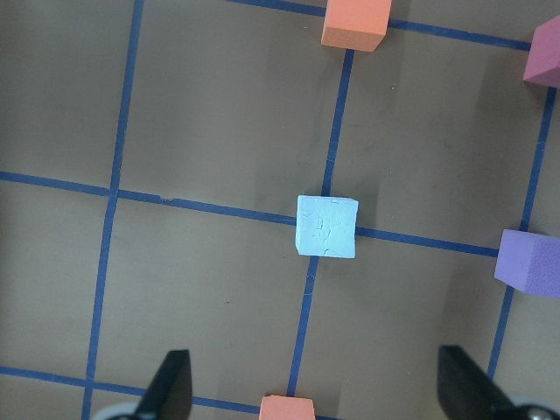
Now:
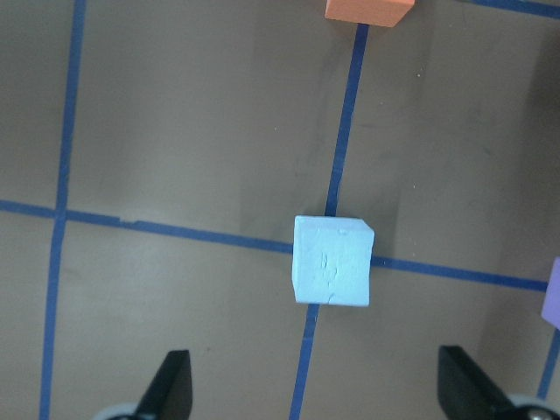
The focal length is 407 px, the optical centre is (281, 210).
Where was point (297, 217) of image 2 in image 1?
[299, 196]
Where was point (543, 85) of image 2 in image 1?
[488, 95]
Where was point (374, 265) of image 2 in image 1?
[360, 234]
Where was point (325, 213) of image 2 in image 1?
[322, 193]
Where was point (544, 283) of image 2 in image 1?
[496, 250]
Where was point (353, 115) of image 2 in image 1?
[342, 118]
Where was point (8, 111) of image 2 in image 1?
[77, 112]
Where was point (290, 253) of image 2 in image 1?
[294, 224]
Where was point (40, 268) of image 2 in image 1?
[95, 236]
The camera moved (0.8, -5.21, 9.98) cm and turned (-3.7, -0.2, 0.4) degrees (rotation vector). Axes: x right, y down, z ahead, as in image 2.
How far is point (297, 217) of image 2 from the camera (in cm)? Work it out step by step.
Match in image 1: (299, 196)
Lens distortion: small
With the camera's turn undone = (299, 196) rotated by (3.7, 0.2, -0.4) degrees = (300, 169)
Disparity in y = 169 - 217 = -48 px
Pixels from centre = 169 - 210 = -41 px
Depth = (focal length · move down - pixels from centre · move ahead) / disparity = (407 · (-5.21) - (-41) · 9.98) / (-48) = (-2120.47 - (-409.18)) / (-48) = -1711.29 / (-48) = 35.7 cm
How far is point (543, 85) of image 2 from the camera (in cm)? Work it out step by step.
Match in image 1: (488, 95)
Lens distortion: small
With the camera's turn undone = (488, 95) rotated by (3.7, 0.2, -0.4) degrees = (493, 64)
Disparity in x = 493 - 543 = -50 px
Pixels from centre = 493 - 281 = 212 px
Depth = (focal length · move right - pixels from centre · move ahead) / disparity = (407 · 0.8 - 212 · 9.98) / (-50) = (325.6 - 2115.76) / (-50) = -1790.16 / (-50) = 35.8 cm
